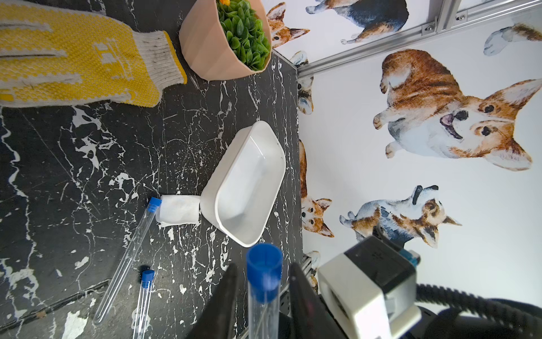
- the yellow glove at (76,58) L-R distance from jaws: 22.1 centimeters left.
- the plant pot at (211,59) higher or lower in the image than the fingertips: Higher.
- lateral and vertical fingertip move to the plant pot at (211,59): 8.5 centimeters left, then 9.3 centimeters up.
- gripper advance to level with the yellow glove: 18.8 centimeters.
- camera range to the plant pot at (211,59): 30.5 centimeters.
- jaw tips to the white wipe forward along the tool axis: 19.2 centimeters.
